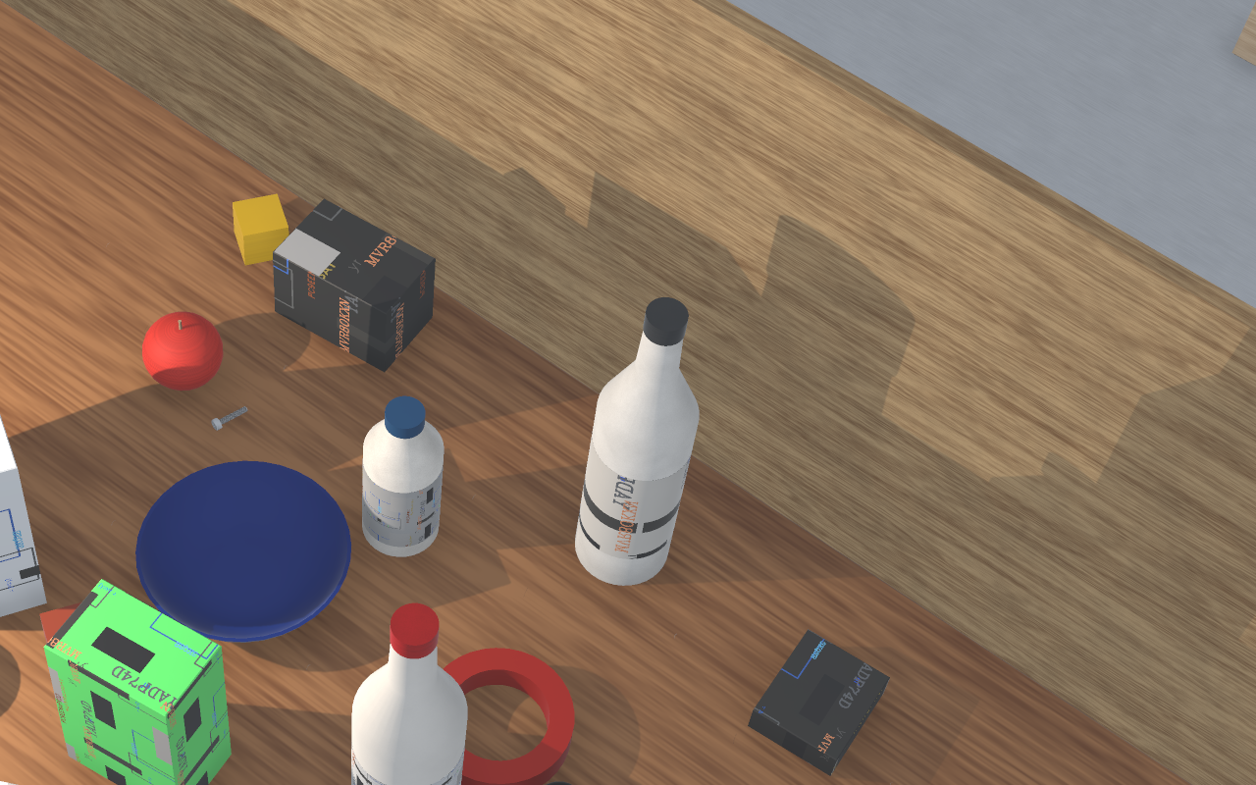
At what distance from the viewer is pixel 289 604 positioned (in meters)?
1.651

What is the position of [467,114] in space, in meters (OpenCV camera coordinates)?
(-0.157, -0.272, 2.092)

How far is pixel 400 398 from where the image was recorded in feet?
5.230

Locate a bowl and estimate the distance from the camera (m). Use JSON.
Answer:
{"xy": [243, 550], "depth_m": 1.676}

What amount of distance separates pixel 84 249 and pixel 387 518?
1.328ft

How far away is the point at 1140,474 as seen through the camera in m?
1.829

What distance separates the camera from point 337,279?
1.749 m

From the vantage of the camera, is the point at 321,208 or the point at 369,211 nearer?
the point at 321,208

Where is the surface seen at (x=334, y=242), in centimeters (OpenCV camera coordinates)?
(-24.3, -12.4, 177.1)

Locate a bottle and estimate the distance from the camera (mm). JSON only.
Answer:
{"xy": [409, 711], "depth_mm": 1363}

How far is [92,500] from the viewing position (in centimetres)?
169.3

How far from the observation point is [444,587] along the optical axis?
168.1 cm

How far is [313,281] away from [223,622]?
29.9 cm

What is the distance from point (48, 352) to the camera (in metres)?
1.773

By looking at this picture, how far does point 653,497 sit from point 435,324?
0.327m

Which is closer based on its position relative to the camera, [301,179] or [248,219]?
[248,219]

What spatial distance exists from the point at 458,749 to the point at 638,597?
316mm

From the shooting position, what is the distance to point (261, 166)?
2395 millimetres

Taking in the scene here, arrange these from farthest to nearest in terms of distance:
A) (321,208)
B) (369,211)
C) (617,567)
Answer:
1. (369,211)
2. (321,208)
3. (617,567)
